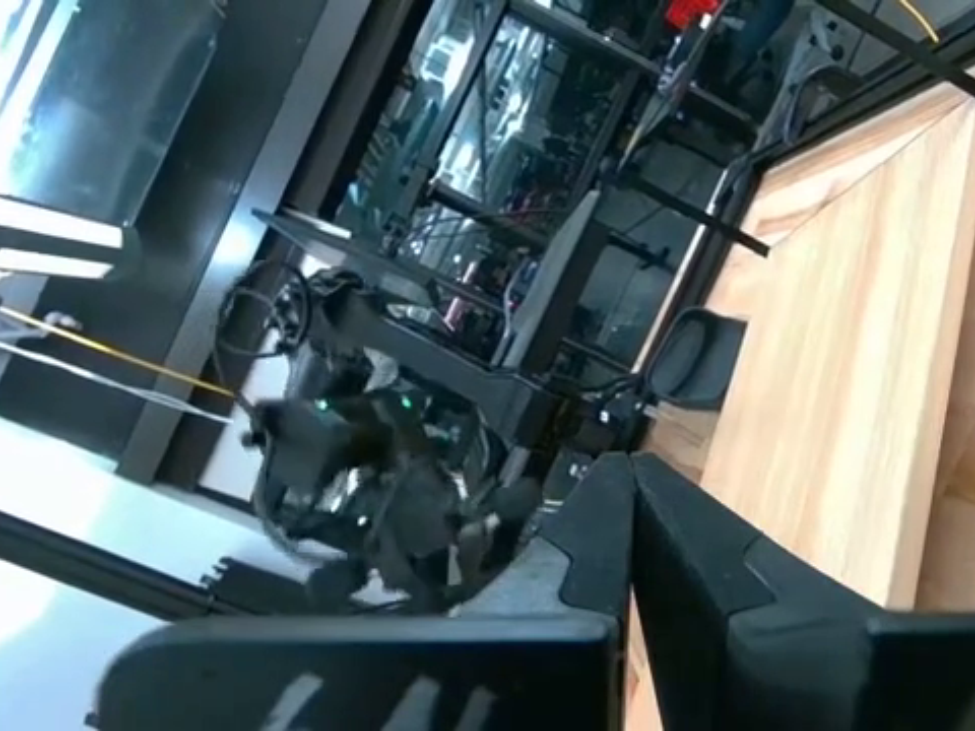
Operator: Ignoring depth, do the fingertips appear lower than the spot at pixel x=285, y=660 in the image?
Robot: No.
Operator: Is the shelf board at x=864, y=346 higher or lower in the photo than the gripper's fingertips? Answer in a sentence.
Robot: In the photo, the shelf board at x=864, y=346 appears higher than the gripper's fingertips.
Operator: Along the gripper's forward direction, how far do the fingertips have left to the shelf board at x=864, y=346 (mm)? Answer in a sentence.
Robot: The along-axis distance from the fingertips to the shelf board at x=864, y=346 works out to 223 mm.
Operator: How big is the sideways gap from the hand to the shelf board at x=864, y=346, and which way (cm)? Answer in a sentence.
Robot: Relative to the jaws, the side-to-side position of the shelf board at x=864, y=346 is 13.8 cm to the right.
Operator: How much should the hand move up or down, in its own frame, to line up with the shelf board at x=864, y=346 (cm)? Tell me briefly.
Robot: Move the gripper 5.3 cm down.
